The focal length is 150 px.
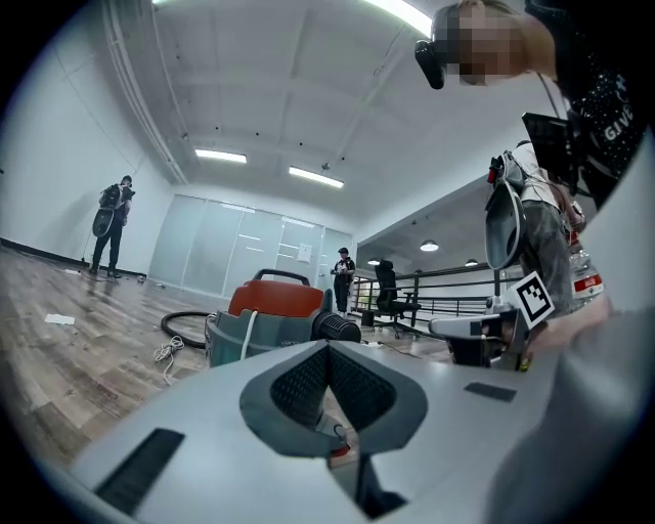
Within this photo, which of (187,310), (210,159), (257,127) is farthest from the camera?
(210,159)

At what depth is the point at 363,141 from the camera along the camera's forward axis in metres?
2.972

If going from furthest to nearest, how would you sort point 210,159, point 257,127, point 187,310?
point 210,159, point 257,127, point 187,310

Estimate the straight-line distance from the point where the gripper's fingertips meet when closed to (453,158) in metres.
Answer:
3.296

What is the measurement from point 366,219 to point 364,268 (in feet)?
11.184

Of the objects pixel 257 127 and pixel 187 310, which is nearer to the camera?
pixel 187 310

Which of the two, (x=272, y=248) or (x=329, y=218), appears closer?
(x=272, y=248)

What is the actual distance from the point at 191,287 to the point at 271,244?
2306 millimetres

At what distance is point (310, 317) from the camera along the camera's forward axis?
27.9cm

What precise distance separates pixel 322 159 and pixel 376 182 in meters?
1.658

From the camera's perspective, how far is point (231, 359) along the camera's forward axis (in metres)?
0.224

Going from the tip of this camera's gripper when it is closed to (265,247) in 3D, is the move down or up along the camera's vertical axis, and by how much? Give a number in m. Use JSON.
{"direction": "up", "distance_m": 0.460}

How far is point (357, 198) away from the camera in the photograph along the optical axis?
4704 millimetres

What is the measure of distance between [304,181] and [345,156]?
4.587 ft

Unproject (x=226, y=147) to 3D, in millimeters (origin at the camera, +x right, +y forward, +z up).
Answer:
(-2654, 3083, 3037)

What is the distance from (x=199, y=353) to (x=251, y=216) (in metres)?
3.900

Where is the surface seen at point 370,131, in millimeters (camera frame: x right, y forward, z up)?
(940, 2686, 2849)

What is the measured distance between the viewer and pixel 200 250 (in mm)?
3239

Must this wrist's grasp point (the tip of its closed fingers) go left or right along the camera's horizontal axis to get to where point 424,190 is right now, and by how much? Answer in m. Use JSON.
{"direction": "right", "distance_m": 1.831}

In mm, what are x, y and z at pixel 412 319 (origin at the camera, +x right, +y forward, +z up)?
(1418, 2294, -948)

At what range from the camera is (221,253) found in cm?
342.3

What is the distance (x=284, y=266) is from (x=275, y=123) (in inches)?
136.20

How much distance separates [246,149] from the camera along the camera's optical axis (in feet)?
10.557

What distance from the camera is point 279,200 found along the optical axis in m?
4.143

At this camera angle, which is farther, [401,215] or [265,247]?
[265,247]

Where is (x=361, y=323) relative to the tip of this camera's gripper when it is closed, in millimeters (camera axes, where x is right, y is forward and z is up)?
(632, 2632, -1090)

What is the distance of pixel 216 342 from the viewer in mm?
239
